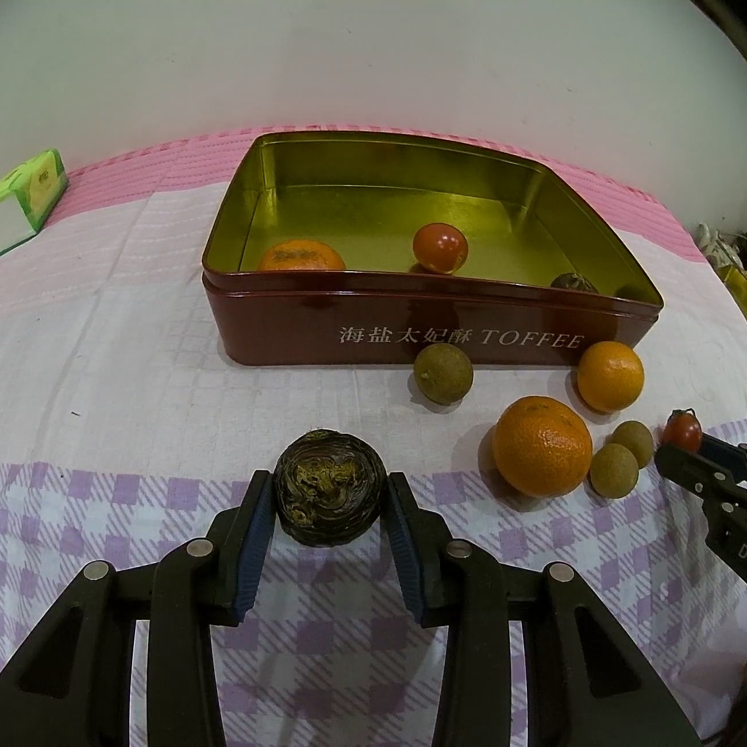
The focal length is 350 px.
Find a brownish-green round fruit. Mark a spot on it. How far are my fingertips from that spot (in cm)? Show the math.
Where the fingertips would meet: at (325, 479), depth: about 13.1 cm
Brownish-green round fruit: at (442, 373), depth: about 13.1 cm
Forward = object depth - fingertip depth = 13.1 - 13.1 = 0.0 cm
Right of the fingertips: about 4.5 cm
Down from the fingertips: about -4.0 cm
Straight-line distance = sqrt(forward^2 + right^2 + down^2) = sqrt(0.0^2 + 4.5^2 + (-4.0)^2) = 6.0 cm
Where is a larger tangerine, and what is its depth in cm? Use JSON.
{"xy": [542, 445], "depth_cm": 10.2}
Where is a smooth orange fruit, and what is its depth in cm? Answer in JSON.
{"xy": [611, 376], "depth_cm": 12.3}
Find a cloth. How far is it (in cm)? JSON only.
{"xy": [38, 516], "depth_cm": 11.0}
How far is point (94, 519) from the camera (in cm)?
11.5
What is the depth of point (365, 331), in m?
0.138
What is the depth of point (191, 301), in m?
0.178
